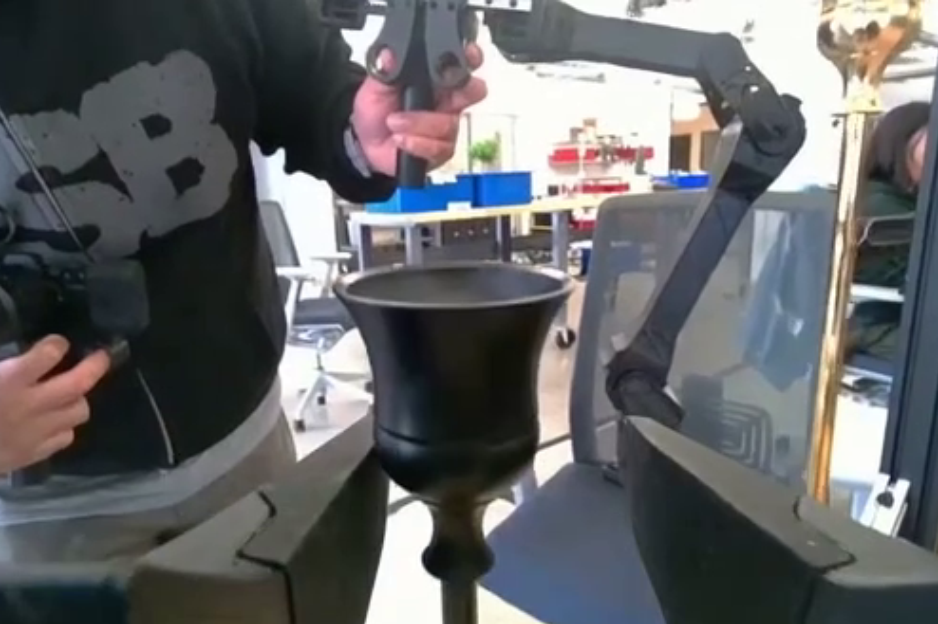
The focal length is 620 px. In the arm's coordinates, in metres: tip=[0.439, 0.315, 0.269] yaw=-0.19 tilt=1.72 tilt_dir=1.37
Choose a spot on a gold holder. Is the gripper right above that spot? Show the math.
Gold holder: at (868, 29)
Spot straight below the gripper: (515, 443)
Gap right in the picture ~ 0.096 m
Gap up in the picture ~ 0.062 m
Picture right, in the arm's axes = (cos(yaw), sin(yaw)) = (cos(-0.19), sin(-0.19)) = (0.982, -0.189)
Picture up, in the arm's axes = (-sin(yaw), cos(yaw)) = (0.189, 0.982)
Move = gap right * picture right + gap up * picture up = 0.096 * (0.982, -0.189) + 0.062 * (0.189, 0.982) = (0.106, 0.043) m
New position = tip + move = (0.439, 0.315) + (0.106, 0.043) = (0.545, 0.358) m
Distance to move = sqrt(0.106**2 + 0.043**2) = 0.114 m
Lined up (within 0.02 m)? 0.114 >= 0.02, so no
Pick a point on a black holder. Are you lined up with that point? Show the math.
Black holder: at (450, 319)
Spot straight below the gripper: (515, 443)
Gap right in the picture ~ -0.011 m
Gap up in the picture ~ -0.019 m (measured in the arm's xy plane; from this camera angle, the point appears above the landing spot)
Picture right, in the arm's axes = (cos(yaw), sin(yaw)) = (cos(-0.19), sin(-0.19)) = (0.982, -0.189)
Picture up, in the arm's axes = (-sin(yaw), cos(yaw)) = (0.189, 0.982)
Move = gap right * picture right + gap up * picture up = -0.011 * (0.982, -0.189) + (-0.019) * (0.189, 0.982) = (-0.014, -0.017) m
New position = tip + move = (0.439, 0.315) + (-0.014, -0.017) = (0.425, 0.298) m
Distance to move = sqrt((-0.014)**2 + (-0.017)**2) = 0.022 m
Lined up (within 0.02 m)? 0.022 >= 0.02, so no
